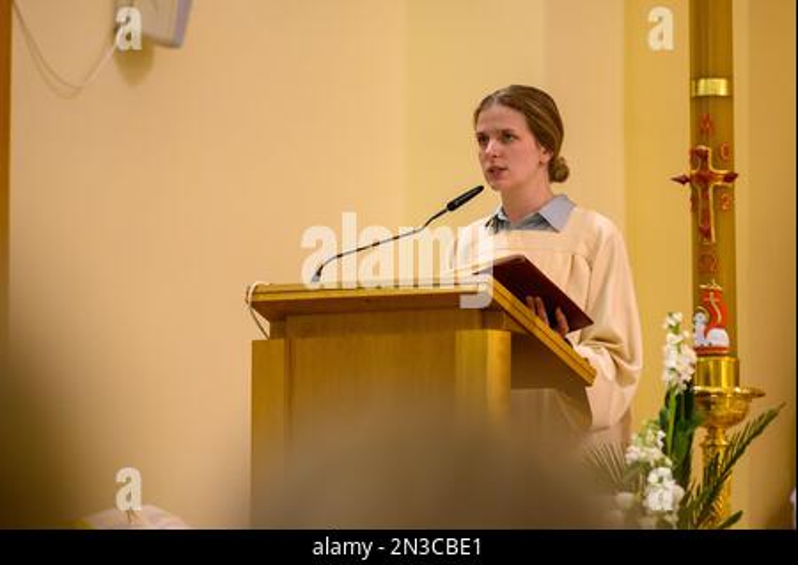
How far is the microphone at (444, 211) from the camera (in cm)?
705.0
